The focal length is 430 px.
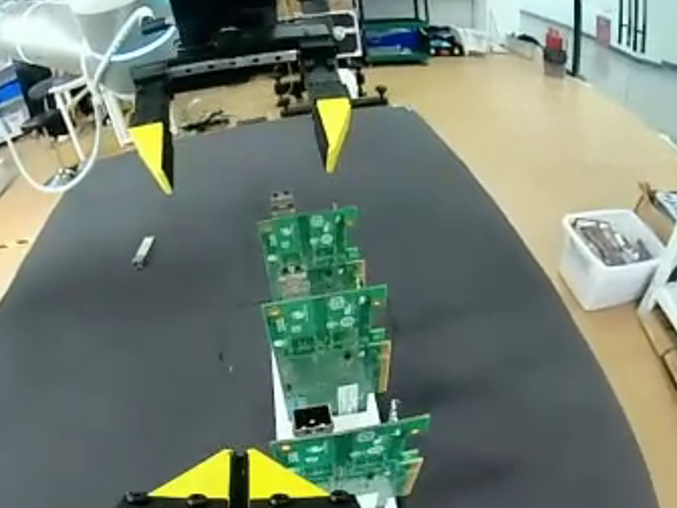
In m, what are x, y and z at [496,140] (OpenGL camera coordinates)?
(0.961, 0.688, -2.375)

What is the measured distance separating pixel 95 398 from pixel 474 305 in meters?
0.367

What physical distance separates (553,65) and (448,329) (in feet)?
14.082

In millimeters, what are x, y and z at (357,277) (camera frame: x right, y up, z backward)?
(14, -16, -305)

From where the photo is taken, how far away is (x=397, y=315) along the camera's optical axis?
39.1 cm

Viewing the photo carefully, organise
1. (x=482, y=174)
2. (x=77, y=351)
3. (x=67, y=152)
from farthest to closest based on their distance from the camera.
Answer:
(x=67, y=152) > (x=482, y=174) > (x=77, y=351)

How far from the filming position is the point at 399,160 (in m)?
0.626

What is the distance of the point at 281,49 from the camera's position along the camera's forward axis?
255 millimetres

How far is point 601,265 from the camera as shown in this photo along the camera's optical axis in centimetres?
124.0

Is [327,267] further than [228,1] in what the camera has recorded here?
Yes

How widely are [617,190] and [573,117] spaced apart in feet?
3.272

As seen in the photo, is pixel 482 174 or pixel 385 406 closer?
pixel 385 406

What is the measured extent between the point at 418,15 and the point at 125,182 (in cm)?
409.0

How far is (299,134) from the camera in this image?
72.5 cm

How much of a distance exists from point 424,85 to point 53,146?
2.935 metres

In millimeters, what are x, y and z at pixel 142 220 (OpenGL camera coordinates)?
(-273, 52, -555)

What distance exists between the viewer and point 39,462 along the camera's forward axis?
27.3 cm

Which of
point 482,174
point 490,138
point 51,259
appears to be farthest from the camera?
point 490,138

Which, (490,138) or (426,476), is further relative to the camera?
(490,138)

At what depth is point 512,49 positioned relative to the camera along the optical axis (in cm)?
413.2

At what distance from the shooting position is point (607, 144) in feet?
7.733

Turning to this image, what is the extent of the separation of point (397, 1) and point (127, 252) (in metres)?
4.190

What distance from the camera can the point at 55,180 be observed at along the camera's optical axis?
7.709 ft
